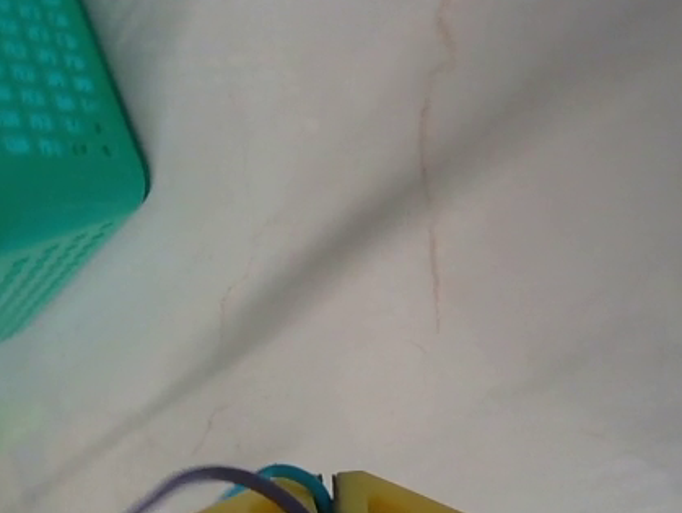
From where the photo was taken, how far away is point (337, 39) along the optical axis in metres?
0.198

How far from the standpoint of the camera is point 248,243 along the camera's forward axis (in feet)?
0.795

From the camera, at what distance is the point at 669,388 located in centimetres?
15.0

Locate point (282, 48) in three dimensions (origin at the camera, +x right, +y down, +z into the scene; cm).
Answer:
(-2.0, -6.9, 21.4)

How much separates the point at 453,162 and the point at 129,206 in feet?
0.498

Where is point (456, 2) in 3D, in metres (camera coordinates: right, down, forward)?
(0.030, -0.067, 0.170)

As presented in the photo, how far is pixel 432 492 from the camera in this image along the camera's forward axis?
20.3 cm

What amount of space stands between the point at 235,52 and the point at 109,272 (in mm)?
142

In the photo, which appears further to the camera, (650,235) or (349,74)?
(349,74)

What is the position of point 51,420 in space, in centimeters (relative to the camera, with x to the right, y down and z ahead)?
(-18.7, 10.6, 40.3)

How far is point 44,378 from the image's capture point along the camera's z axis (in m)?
0.397

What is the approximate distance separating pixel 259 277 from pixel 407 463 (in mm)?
86

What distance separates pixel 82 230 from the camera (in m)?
0.256

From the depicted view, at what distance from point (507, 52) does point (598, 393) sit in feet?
0.292

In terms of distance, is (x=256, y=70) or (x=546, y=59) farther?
(x=256, y=70)

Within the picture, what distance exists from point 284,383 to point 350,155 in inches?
3.67

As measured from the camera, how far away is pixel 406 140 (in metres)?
0.188

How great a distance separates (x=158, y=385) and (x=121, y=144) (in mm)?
115

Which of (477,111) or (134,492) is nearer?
(477,111)

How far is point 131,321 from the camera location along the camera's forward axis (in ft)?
1.024

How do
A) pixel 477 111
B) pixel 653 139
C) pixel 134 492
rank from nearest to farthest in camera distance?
pixel 653 139 < pixel 477 111 < pixel 134 492

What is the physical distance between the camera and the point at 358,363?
215mm

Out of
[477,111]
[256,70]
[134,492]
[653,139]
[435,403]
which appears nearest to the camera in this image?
[653,139]
